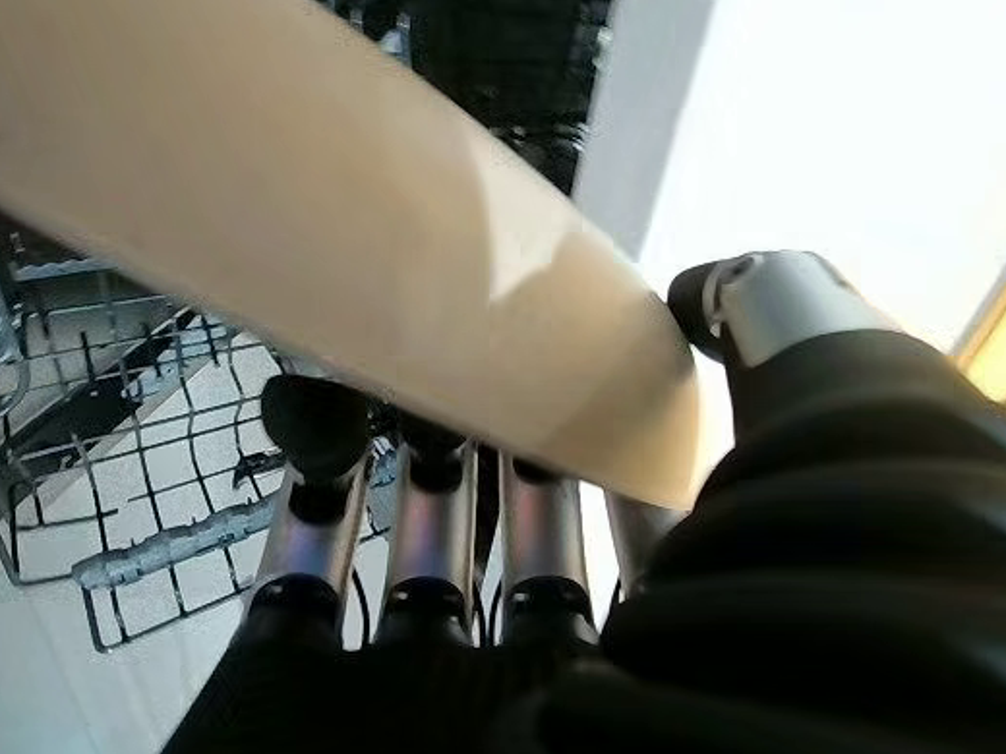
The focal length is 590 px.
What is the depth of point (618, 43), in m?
0.201
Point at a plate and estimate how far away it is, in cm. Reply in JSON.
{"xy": [296, 171], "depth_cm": 6.4}
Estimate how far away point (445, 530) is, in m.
0.106
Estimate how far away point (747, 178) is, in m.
0.228
